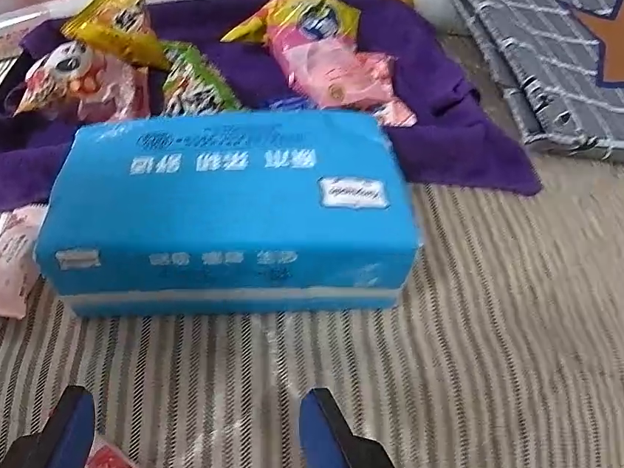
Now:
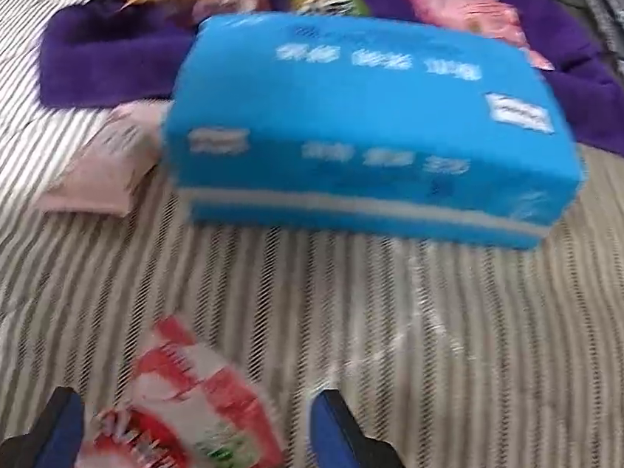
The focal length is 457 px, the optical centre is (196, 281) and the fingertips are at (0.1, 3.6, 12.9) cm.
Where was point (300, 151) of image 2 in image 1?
[148, 261]
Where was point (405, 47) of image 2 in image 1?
[249, 141]
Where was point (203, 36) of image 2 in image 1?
[71, 153]
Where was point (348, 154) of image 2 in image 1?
[187, 260]
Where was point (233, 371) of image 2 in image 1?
[112, 449]
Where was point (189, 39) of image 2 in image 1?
[67, 147]
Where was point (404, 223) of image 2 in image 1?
[257, 303]
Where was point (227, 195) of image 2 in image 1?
[100, 297]
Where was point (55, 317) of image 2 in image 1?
out of view
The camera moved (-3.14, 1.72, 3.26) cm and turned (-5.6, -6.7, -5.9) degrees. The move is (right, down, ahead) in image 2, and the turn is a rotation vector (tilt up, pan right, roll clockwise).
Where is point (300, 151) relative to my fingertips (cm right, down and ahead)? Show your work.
In image 1: (148, 261)
Lens distortion: small
Corrected for the turn = (148, 261) rotated by (5.6, 6.7, 5.9) degrees = (206, 214)
Parallax in x = 206 - 300 = -94 px
Pixels from centre = 206 - 196 = 10 px
Depth = (focal length * move right - pixels from centre * move ahead) / parallax = (457 * (-3.14) - 10 * 3.26) / (-94) = (-1434.98 - 32.6) / (-94) = -1467.58 / (-94) = 15.6 cm
Right of the camera: about 3.7 cm
Down from the camera: about -4.6 cm
Offset = (right, down, depth) - fingertips = (3.7, -4.6, 15.6) - (0.1, 3.6, 12.9) = (3.6, -8.2, 2.7) cm
If I closed now, would that point be between the fingertips? no
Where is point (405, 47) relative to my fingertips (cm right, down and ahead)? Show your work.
In image 1: (249, 141)
Lens distortion: too large to triangulate
Depth by eye: about 14.8 cm
Right of the camera: about 8.2 cm
Down from the camera: about -9.1 cm
Offset = (right, down, depth) - fingertips = (8.2, -9.1, 14.8) - (0.1, 3.6, 12.9) = (8.1, -12.7, 1.9) cm
If I closed now, would that point be between the fingertips? no
